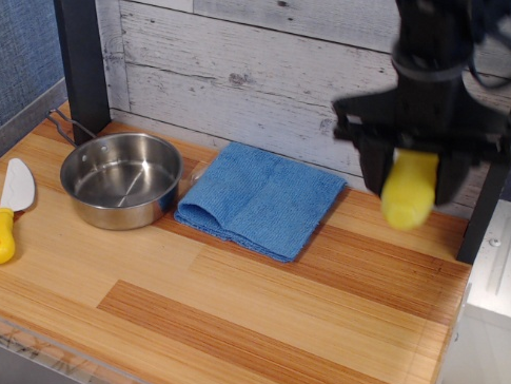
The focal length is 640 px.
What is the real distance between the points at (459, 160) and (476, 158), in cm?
1.4
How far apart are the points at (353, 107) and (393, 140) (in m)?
0.03
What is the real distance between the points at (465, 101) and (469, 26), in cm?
7.4
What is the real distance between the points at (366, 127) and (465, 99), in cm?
5.6
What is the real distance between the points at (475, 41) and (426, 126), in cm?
5.9
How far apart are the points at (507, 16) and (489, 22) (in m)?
0.02
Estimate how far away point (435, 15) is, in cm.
29.6
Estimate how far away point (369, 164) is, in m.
0.39
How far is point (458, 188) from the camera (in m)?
0.38
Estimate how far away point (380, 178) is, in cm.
40.0
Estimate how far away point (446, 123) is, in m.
0.35
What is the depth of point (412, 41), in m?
0.32
